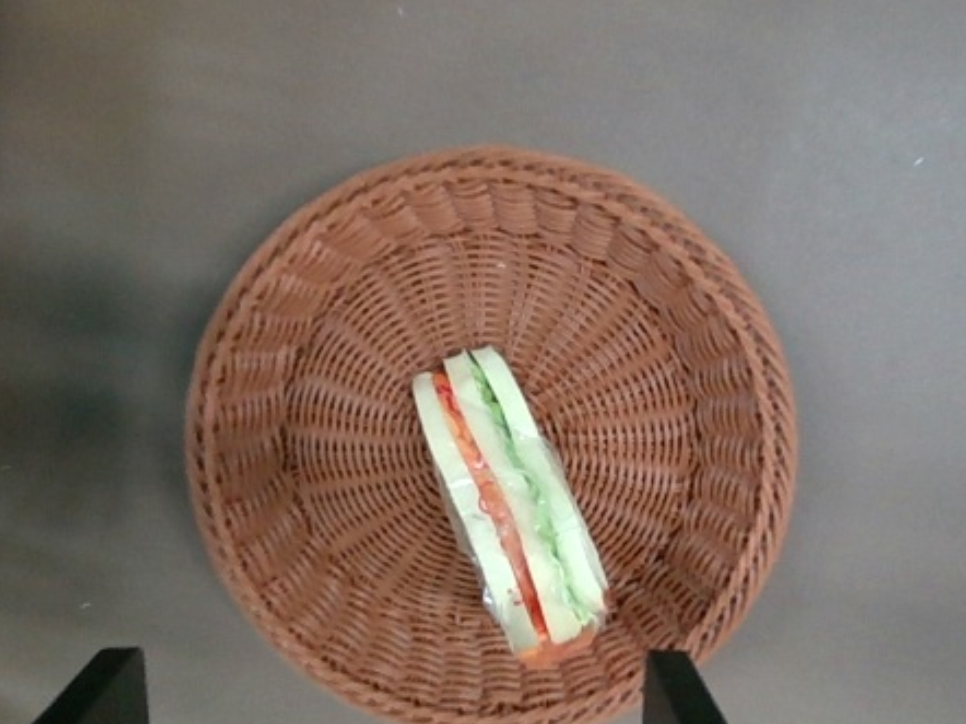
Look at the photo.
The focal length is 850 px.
[INFO] depth of the sandwich at x=512, y=499 (m): 0.377
[INFO] sideways alignment to the sandwich at x=512, y=499 (m; positive means left): -0.034
